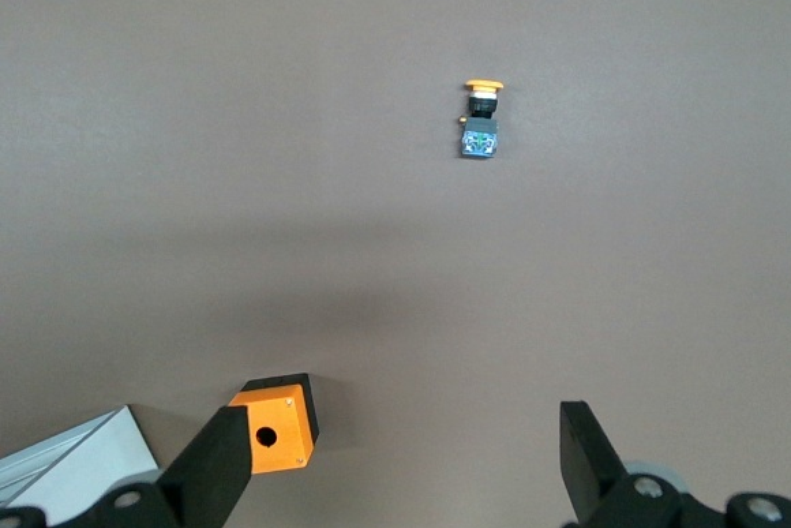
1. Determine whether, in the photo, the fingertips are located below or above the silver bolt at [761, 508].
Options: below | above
above
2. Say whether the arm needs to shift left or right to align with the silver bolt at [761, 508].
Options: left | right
right
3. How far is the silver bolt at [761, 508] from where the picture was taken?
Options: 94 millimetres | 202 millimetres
94 millimetres
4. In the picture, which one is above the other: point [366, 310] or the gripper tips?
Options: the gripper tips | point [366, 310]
point [366, 310]
